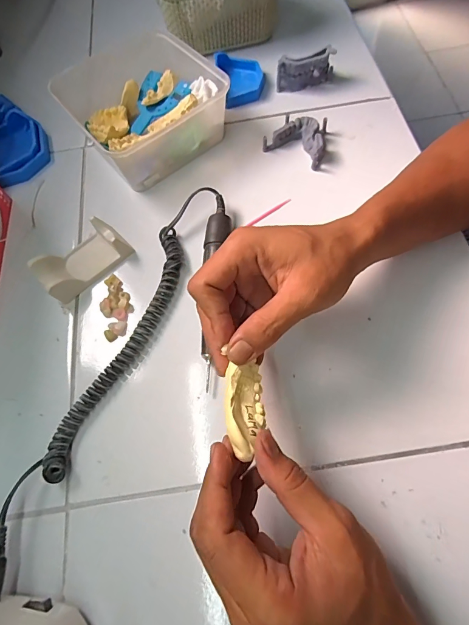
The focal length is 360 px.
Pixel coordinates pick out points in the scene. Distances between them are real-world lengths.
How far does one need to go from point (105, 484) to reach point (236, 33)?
559mm

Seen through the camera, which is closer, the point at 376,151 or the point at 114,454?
the point at 114,454

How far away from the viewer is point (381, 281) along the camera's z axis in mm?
349

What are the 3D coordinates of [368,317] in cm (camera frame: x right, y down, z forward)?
(12.6, 0.3, 34.5)

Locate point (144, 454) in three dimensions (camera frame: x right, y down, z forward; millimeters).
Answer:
(-78, 120, 321)

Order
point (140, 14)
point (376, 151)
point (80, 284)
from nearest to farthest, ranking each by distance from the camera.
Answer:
point (80, 284) → point (376, 151) → point (140, 14)

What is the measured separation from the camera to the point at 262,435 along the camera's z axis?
23.8 centimetres

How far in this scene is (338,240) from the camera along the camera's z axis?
10.16 inches

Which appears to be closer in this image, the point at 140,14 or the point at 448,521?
the point at 448,521

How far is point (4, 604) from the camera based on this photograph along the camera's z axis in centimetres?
26.1

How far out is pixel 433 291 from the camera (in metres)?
0.35

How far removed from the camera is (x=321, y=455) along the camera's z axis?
308 millimetres

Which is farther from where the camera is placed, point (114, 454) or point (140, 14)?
point (140, 14)

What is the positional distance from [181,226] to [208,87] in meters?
0.16

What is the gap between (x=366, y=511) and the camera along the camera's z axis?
29.1 cm

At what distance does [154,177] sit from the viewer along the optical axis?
1.346ft

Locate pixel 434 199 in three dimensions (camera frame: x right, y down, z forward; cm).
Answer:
(16.8, -9.6, 30.2)

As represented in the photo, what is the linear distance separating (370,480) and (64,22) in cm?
87.8

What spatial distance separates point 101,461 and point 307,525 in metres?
0.18

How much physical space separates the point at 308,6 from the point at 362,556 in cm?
68.9

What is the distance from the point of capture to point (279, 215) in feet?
1.34

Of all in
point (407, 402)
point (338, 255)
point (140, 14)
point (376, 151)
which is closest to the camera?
point (338, 255)

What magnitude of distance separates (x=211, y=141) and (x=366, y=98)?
20.7 centimetres
